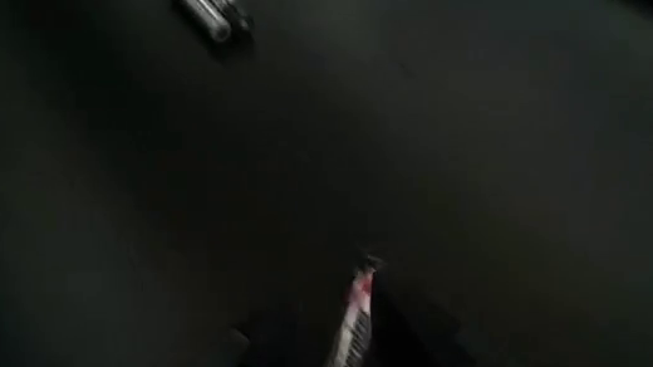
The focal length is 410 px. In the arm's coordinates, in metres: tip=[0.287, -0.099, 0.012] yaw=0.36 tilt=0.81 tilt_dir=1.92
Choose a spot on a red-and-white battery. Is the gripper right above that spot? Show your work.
Red-and-white battery: pixel (349, 336)
Spot straight below the gripper: (323, 308)
Offset right in the picture ~ 0.008 m
Offset up in the picture ~ -0.008 m
Picture right, in the arm's axes = (cos(yaw), sin(yaw)) = (cos(0.36), sin(0.36)) = (0.936, 0.352)
Picture up, in the arm's axes = (-sin(yaw), cos(yaw)) = (-0.352, 0.936)
Move = offset right * picture right + offset up * picture up = 0.008 * (0.936, 0.352) + (-0.008) * (-0.352, 0.936) = (0.010, -0.005) m
Goal = tip + move = (0.287, -0.099) + (0.010, -0.005) = (0.297, -0.104) m
Length of the move = sqrt(0.010**2 + (-0.005)**2) = 0.011 m
Lined up (within 0.02 m)? 0.011 < 0.02, so yes
